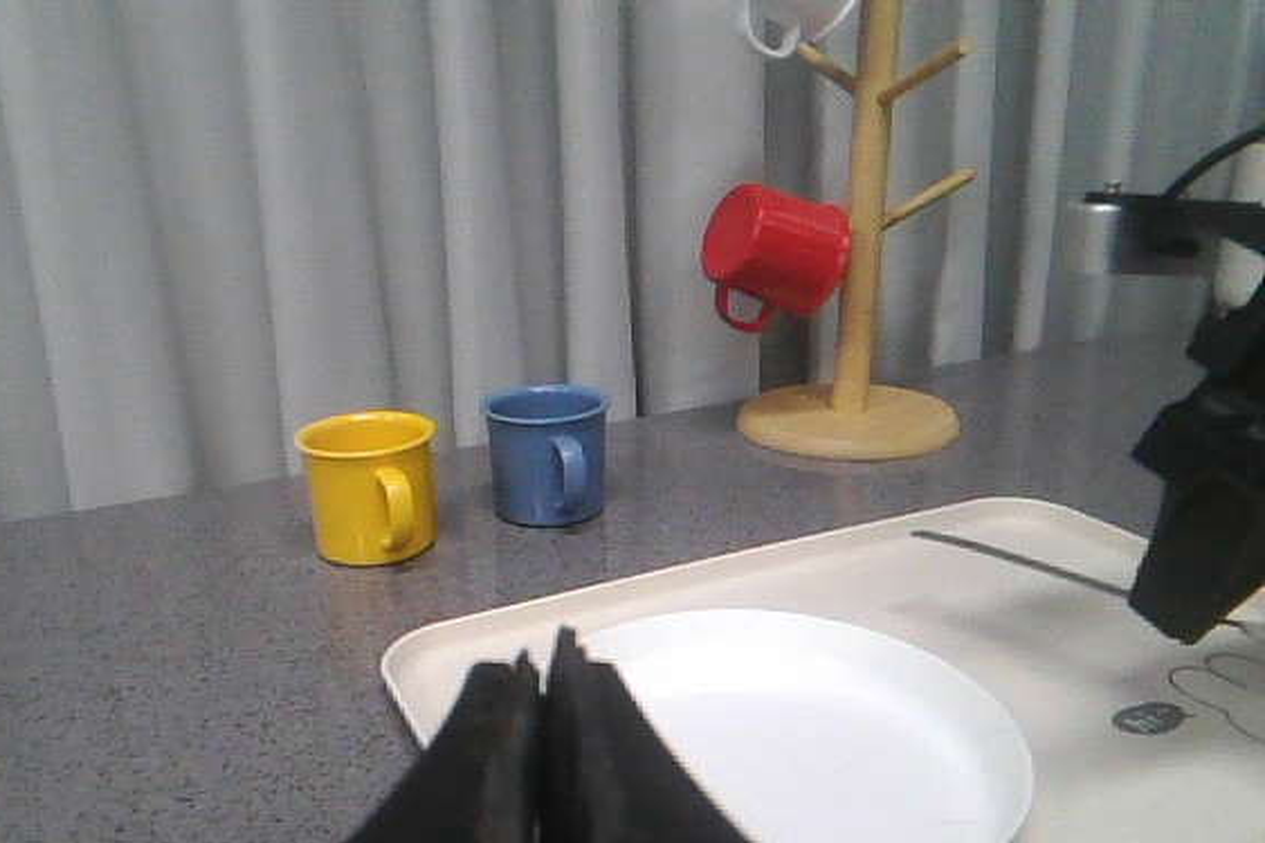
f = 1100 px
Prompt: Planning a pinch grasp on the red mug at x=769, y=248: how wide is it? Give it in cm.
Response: 9.4 cm

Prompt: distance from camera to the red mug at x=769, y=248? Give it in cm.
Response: 68.9 cm

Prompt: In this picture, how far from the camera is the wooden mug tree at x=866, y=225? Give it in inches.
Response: 28.9 in

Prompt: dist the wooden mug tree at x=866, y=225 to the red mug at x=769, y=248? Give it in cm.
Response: 9.0 cm

